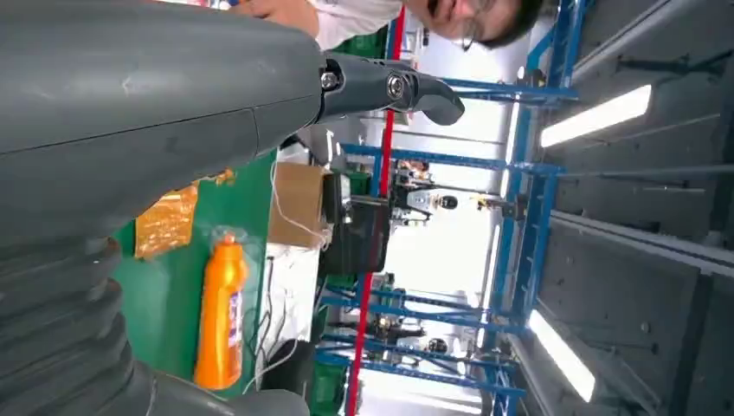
Q: Estimate the camera's range to the spot at pixel x=297, y=170. [millimetres] Answer in JSON.
A: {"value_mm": 855}
Q: The spot at pixel x=305, y=198 to the spot at pixel x=364, y=239, how far, in millimetres? Answer in JSON.
A: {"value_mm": 810}
Q: what depth is the spot at pixel x=364, y=239 at
[millimetres] Answer in JSON.
A: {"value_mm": 1640}
Q: Depth of the spot at pixel x=305, y=198 from the viewer, in millimetres? Answer in JSON.
A: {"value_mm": 855}
